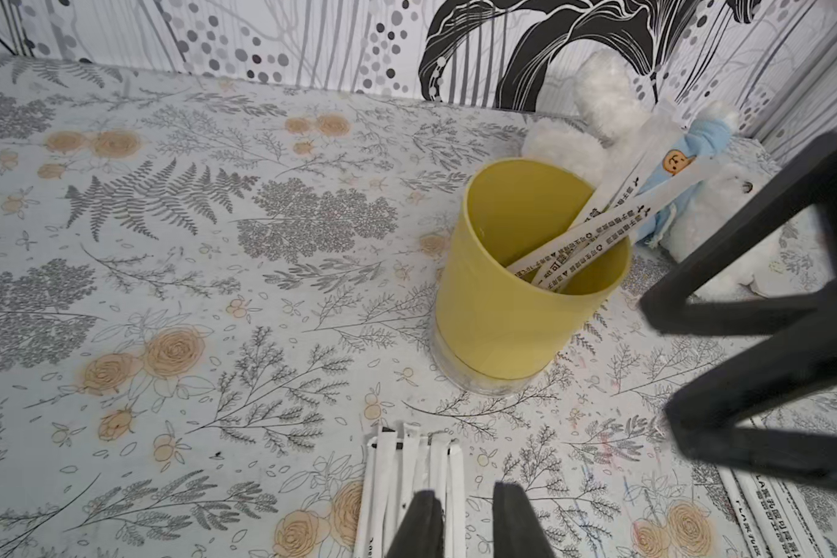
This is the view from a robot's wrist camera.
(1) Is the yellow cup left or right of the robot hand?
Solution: right
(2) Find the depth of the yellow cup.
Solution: 26.2 centimeters
